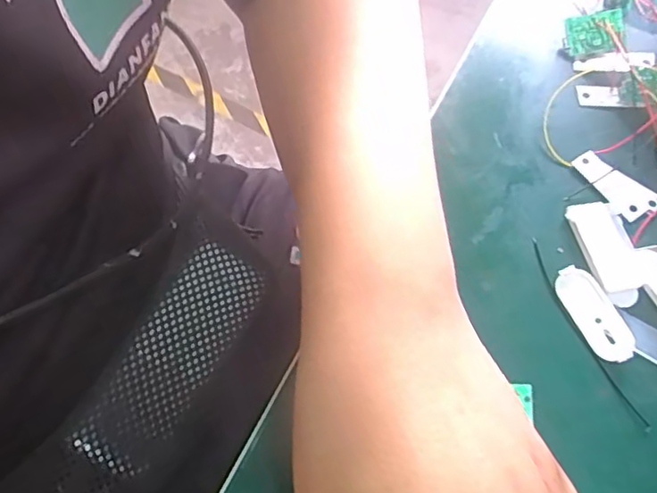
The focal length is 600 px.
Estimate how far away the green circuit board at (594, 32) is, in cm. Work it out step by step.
Edge pixels: (564, 40), (624, 28)
Real size ≈ 4.0 cm
Size in the image = √((624 − 564)² + (40 − 28)²) = 61 px
Distance = focal length × real size / size in the image = 600 × 4.0 / 61 = 39.3 cm
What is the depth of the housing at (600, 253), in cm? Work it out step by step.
Edge pixels: (586, 203), (627, 290)
Real size ≈ 5.1 cm
Size in the image = √((627 − 586)² + (290 − 203)²) = 96 px
Distance = focal length × real size / size in the image = 600 × 5.1 / 96 = 31.9 cm
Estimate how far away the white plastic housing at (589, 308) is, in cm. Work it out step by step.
Edge pixels: (563, 268), (624, 361)
Real size ≈ 5.5 cm
Size in the image = √((624 − 563)² + (361 − 268)²) = 111 px
Distance = focal length × real size / size in the image = 600 × 5.5 / 111 = 29.7 cm
